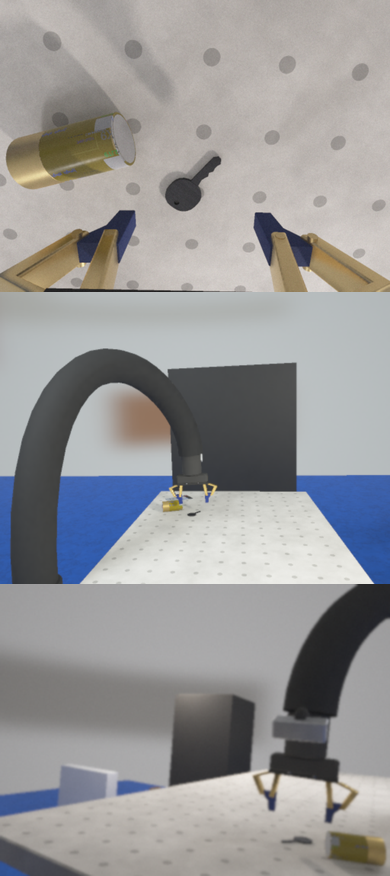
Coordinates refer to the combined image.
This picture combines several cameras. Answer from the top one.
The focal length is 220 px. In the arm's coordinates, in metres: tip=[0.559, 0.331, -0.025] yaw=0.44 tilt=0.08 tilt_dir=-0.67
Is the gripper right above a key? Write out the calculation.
Key: at (189, 188)
Going straight down, the gripper lands at: (193, 190)
Error right in the image ≈ -0.003 m
Error up in the image ≈ 0.003 m
Image right, in the arm's axes = (cos(yaw), sin(yaw)) = (cos(0.44), sin(0.44)) = (0.905, 0.426)
Image up, in the arm's axes = (-sin(yaw), cos(yaw)) = (-0.426, 0.905)
Move = error right × image right + error up × image up = -0.003 × (0.905, 0.426) + 0.003 × (-0.426, 0.905) = (-0.004, 0.001) m
Goal = tip + move = (0.559, 0.331) + (-0.004, 0.001) = (0.555, 0.332) m
Distance to move = √((-0.004)² + 0.001²) = 0.004 m
Lined up (within 0.02 m)? 0.004 < 0.02, so yes
